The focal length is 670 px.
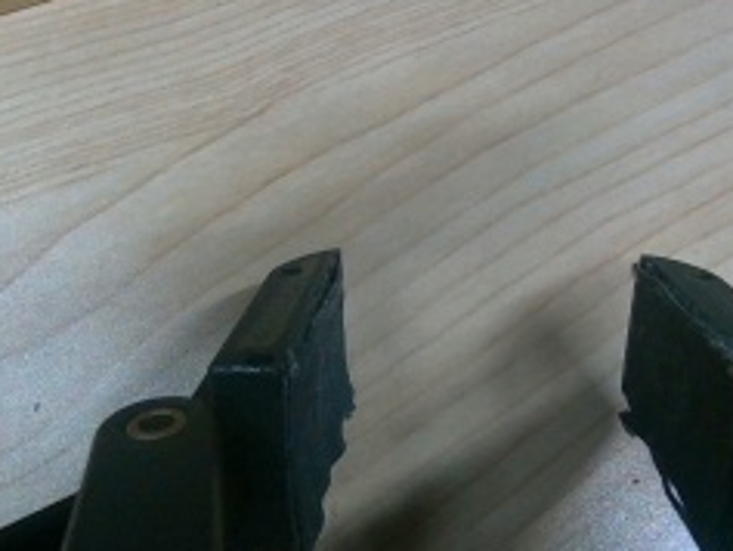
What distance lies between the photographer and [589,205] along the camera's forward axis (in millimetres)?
122

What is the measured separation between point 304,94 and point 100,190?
4.1 cm

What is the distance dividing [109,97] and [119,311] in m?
0.042

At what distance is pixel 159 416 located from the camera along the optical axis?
0.234 ft

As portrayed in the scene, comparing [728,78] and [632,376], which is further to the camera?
[728,78]

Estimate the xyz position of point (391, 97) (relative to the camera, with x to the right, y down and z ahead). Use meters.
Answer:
(0.005, -0.034, 0.130)

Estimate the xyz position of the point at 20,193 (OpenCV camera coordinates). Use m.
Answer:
(-0.059, -0.014, 0.120)

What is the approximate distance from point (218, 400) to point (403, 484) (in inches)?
1.65

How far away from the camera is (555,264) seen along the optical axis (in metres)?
0.117

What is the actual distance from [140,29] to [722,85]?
4.62 inches

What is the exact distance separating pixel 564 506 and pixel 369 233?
0.182 ft

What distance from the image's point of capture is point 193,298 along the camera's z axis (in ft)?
0.372

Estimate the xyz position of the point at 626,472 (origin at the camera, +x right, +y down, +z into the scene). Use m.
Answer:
(0.041, 0.031, 0.103)

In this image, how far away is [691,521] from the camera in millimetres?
77

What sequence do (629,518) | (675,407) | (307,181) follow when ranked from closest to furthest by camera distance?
(675,407)
(629,518)
(307,181)

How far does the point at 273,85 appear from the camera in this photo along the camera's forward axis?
13.0cm

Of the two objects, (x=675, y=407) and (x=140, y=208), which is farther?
(x=140, y=208)

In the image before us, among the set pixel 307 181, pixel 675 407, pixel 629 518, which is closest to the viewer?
pixel 675 407

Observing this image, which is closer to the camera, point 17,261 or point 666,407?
point 666,407

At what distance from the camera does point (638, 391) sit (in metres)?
0.099

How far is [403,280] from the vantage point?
0.378 feet

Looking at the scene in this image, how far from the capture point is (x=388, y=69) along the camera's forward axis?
13.3 cm

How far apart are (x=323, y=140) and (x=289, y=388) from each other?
6.6 centimetres
